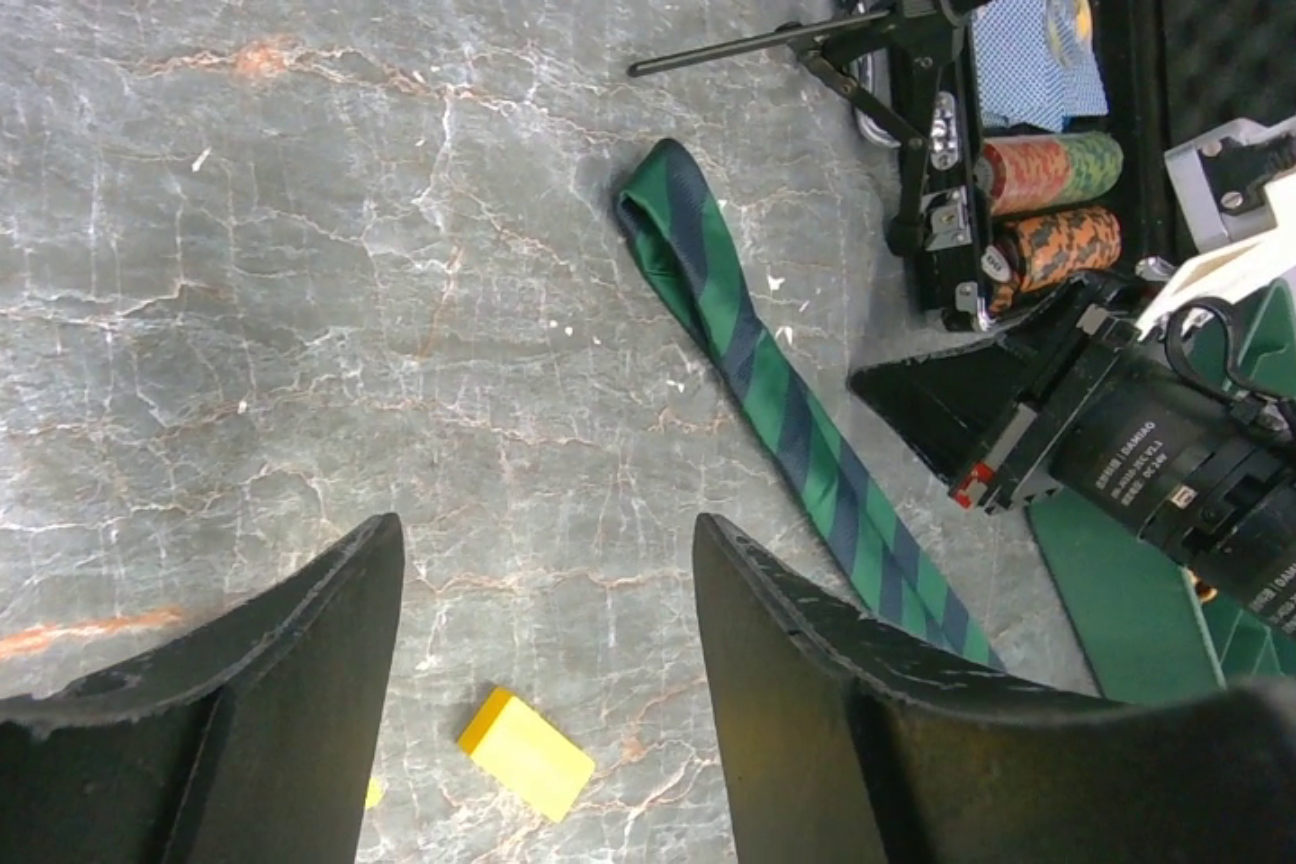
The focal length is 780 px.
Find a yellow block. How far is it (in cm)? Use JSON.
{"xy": [521, 751], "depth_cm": 27.7}
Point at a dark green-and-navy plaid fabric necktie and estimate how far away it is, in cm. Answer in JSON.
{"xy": [665, 207], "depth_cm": 28.9}
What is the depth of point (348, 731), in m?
0.108
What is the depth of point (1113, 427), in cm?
27.7
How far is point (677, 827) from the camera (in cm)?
33.7
